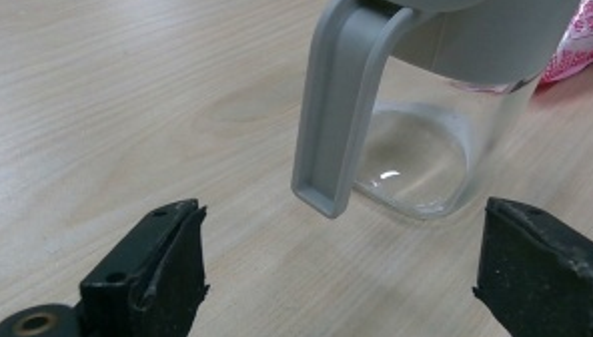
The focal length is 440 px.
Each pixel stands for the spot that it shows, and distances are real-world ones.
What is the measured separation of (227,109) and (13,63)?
131mm

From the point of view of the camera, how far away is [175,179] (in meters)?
0.194

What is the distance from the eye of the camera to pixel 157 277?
72mm

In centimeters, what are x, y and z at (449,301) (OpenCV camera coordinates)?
(5.6, 4.9, 15.4)

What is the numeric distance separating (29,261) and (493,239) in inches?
6.12

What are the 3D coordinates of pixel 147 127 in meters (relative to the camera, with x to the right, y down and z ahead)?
(-0.074, -0.020, 0.219)

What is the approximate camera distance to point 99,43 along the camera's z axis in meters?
0.277

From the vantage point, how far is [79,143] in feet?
0.679

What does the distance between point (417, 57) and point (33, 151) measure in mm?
172

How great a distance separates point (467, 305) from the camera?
0.154 meters

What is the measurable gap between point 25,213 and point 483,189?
0.197m

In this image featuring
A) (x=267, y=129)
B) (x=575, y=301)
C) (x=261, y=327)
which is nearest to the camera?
(x=575, y=301)

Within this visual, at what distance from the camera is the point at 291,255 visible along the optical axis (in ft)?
0.545

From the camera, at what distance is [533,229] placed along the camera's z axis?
81 mm

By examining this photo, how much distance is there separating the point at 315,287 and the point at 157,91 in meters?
0.148

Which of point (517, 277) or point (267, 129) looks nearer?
point (517, 277)

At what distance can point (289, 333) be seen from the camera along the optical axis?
142mm

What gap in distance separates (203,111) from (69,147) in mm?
66

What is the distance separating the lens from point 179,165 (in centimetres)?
20.0

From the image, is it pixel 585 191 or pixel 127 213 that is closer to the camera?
pixel 127 213

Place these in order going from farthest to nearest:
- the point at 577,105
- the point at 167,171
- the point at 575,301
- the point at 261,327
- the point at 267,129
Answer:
the point at 577,105 > the point at 267,129 > the point at 167,171 > the point at 261,327 > the point at 575,301

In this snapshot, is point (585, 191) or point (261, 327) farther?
point (585, 191)

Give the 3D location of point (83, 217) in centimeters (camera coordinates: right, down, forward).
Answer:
(-8.5, 2.0, 17.4)
